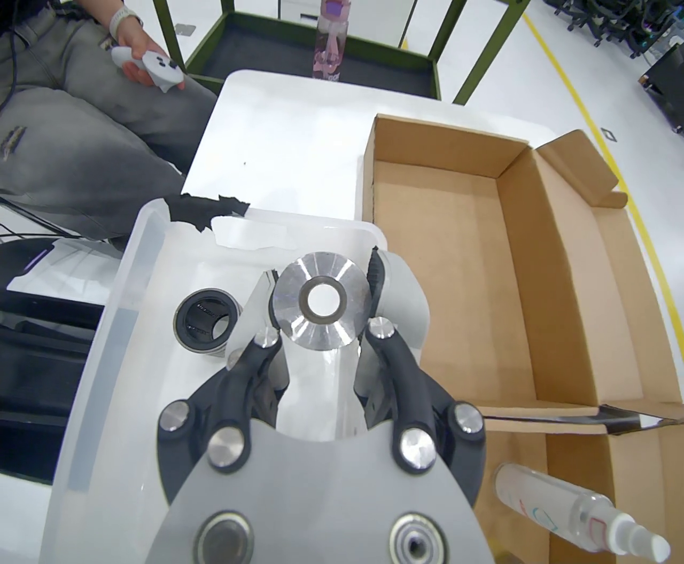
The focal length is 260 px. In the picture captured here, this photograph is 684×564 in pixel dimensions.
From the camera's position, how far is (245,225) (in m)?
0.218

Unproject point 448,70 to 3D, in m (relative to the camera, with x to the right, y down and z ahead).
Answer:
(0.774, -1.332, 1.586)

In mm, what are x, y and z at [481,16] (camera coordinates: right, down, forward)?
(1315, -2224, 1989)

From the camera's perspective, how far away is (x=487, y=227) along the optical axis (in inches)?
13.20

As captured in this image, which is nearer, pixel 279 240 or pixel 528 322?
pixel 279 240

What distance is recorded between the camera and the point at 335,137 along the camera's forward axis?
14.58 inches

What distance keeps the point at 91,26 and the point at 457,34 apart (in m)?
2.399

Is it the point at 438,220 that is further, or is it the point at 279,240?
the point at 438,220

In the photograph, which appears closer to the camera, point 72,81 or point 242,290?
point 242,290

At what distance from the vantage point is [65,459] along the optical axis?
134 millimetres

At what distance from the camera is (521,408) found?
0.196 m

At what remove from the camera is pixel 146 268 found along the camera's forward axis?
0.659 feet

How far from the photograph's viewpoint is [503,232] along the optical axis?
1.100 feet

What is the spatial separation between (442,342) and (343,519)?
10.25 inches

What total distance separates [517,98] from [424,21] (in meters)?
0.944

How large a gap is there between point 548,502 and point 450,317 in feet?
0.565

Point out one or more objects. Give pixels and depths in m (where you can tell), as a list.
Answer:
- steel disc (298, 329)
- plastic bin (133, 240): 0.186 m
- black ribbed bearing sleeve (207, 320): 0.238 m
- cardboard box (453, 279): 0.304 m

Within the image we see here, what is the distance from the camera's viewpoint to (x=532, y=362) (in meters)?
0.273
